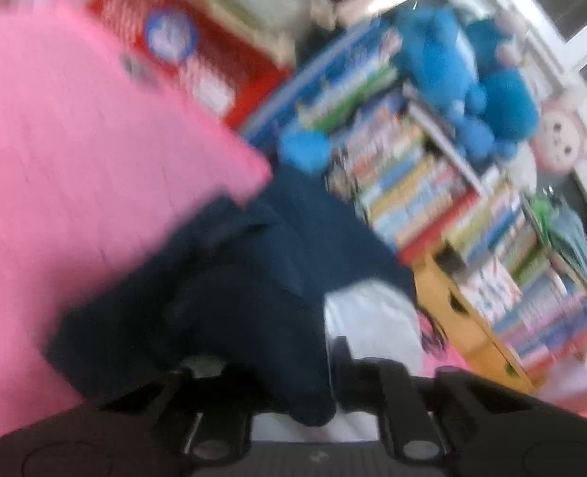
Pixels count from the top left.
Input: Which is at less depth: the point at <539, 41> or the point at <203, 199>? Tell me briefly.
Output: The point at <203, 199>, I think.
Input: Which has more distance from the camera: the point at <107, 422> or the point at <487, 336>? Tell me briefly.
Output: The point at <487, 336>.
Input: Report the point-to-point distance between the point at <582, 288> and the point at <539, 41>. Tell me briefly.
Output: It's about 551 mm.
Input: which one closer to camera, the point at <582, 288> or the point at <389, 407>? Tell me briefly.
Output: The point at <389, 407>, it seems.
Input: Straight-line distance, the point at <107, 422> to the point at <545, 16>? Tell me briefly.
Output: roughly 882 mm
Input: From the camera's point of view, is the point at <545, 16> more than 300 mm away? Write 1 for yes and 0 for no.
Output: 1
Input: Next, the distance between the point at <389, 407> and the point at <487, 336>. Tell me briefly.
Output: Roughly 670 mm.
